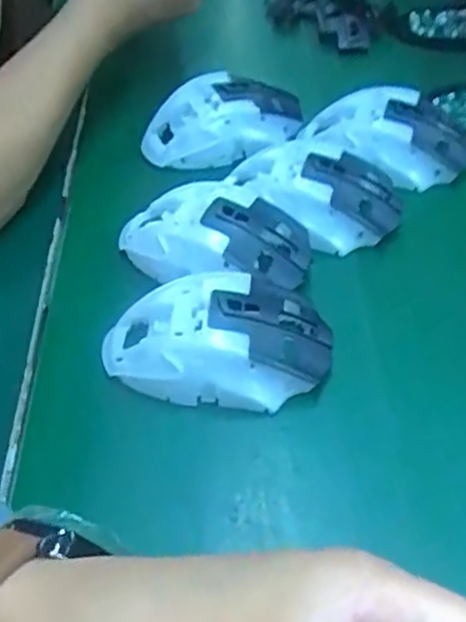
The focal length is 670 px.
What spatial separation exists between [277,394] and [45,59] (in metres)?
0.27

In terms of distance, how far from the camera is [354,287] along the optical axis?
1.250 feet

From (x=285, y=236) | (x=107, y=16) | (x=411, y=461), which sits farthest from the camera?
(x=107, y=16)

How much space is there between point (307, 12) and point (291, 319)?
385mm

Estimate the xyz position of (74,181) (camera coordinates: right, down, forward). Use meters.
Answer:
(-0.110, -0.090, 0.466)

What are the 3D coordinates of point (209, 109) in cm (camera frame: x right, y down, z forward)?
(-1.6, -13.7, 45.9)

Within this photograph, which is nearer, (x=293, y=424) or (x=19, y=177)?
(x=293, y=424)

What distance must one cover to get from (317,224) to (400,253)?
0.05 meters

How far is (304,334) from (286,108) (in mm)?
217

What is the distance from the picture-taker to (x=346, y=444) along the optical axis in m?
0.33

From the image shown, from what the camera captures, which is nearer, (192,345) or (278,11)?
(192,345)

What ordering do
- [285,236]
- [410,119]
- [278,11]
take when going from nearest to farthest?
1. [285,236]
2. [410,119]
3. [278,11]

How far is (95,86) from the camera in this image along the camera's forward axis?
49.7 cm

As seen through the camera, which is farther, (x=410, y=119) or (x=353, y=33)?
(x=353, y=33)

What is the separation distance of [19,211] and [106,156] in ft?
0.29

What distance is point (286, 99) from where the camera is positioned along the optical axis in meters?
0.49

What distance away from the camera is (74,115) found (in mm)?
473

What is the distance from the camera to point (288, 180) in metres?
0.41

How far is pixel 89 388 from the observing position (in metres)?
0.36

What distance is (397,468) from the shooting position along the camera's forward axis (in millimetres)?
319

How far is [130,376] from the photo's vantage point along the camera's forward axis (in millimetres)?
336

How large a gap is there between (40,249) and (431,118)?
269 millimetres

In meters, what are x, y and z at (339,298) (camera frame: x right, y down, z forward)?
(0.059, -0.007, 0.371)
